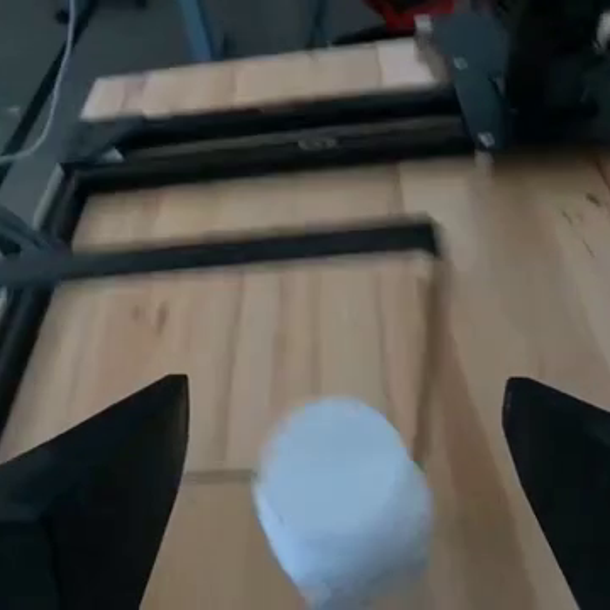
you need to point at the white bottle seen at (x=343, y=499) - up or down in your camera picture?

Needs to go down.

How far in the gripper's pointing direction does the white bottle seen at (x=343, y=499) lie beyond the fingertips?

Estimated 0.7 inches.

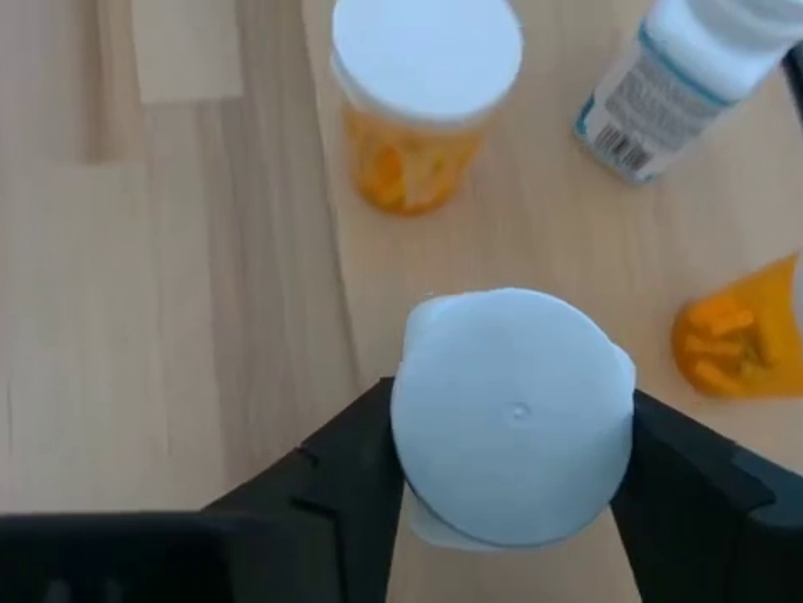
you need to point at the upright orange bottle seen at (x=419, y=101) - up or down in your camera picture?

Needs to go up.

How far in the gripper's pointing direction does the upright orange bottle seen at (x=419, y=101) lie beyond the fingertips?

Estimated 1.4 inches.

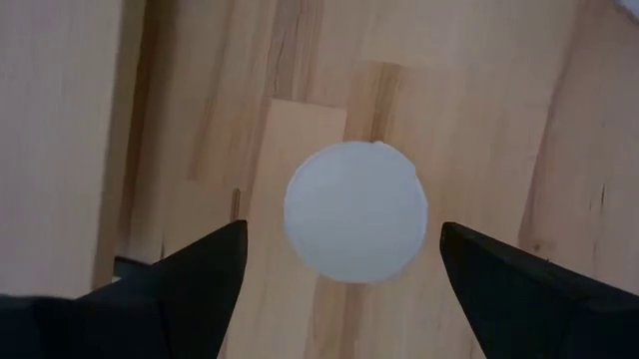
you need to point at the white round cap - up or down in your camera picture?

Needs to go up.

